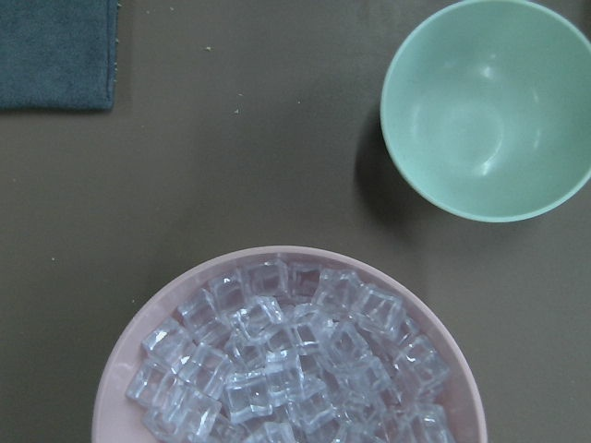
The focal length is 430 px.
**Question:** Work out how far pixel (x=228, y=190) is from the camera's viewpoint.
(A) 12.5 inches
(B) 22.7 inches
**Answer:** (A) 12.5 inches

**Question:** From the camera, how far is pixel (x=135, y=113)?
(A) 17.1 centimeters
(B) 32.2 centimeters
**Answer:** (B) 32.2 centimeters

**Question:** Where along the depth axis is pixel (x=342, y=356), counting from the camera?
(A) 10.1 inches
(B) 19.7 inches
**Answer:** (A) 10.1 inches

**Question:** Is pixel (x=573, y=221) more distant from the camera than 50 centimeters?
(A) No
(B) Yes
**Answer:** (A) No

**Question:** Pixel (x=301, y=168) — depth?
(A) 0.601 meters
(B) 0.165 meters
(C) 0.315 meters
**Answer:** (C) 0.315 meters

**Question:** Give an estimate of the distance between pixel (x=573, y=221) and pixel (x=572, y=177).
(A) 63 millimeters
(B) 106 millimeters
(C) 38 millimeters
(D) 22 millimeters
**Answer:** (A) 63 millimeters

